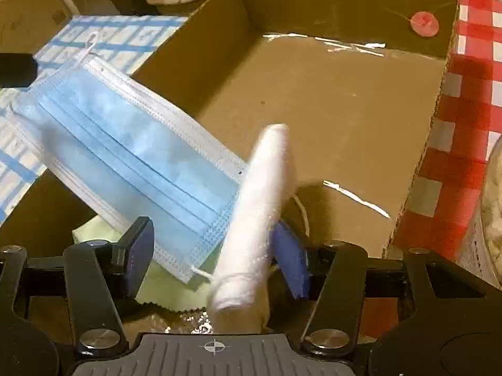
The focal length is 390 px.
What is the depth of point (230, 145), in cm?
28.5
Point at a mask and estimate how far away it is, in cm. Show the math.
Pixel: (130, 157)
Edge pixels: (91, 207), (174, 105)
Span in the image = √((174 - 91)² + (207 - 105)²) = 132 px
Physical span ≈ 8.4 cm
Depth = focal length × physical span / span in the image = 390 × 8.4 / 132 = 24.8 cm
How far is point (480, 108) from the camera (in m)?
0.234
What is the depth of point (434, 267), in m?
0.075
